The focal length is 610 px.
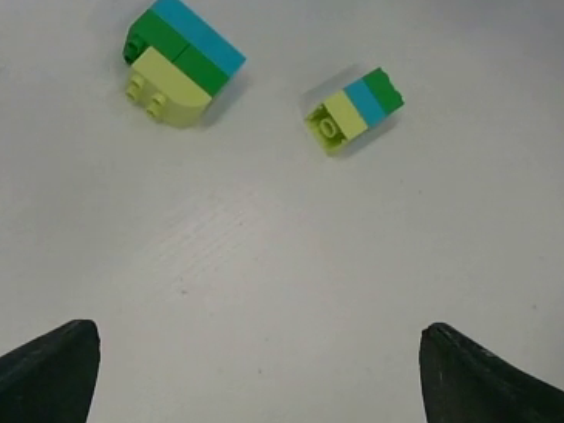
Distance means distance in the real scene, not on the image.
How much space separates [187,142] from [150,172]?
0.107 feet

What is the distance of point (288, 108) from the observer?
42.8 cm

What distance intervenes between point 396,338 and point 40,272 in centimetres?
23.3

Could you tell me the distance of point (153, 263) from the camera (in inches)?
14.17

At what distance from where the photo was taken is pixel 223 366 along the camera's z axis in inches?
14.10

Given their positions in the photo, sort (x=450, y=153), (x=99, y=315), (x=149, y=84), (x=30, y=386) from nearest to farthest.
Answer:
(x=30, y=386), (x=99, y=315), (x=149, y=84), (x=450, y=153)

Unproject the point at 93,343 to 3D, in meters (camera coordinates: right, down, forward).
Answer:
(-0.046, 0.032, 0.145)

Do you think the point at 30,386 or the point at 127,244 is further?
the point at 127,244

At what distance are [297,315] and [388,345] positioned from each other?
0.229 ft

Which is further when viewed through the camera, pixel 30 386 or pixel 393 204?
pixel 393 204

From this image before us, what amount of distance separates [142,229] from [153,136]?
0.199 ft

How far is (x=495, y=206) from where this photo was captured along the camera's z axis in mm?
478

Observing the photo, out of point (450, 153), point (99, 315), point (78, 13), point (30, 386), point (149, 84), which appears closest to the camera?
point (30, 386)

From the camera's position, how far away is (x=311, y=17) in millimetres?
458

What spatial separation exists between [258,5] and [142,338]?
0.249 metres

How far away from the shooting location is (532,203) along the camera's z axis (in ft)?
1.620

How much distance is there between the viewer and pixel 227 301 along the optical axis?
0.371 metres

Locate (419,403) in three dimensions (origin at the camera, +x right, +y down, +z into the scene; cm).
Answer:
(9.4, 13.1, 40.3)

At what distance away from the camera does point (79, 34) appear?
383 millimetres

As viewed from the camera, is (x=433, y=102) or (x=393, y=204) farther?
(x=433, y=102)

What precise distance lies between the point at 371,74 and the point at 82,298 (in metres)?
0.242

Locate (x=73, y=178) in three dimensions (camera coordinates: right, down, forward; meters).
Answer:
(-0.123, -0.019, 0.356)

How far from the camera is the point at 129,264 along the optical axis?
35.4 centimetres
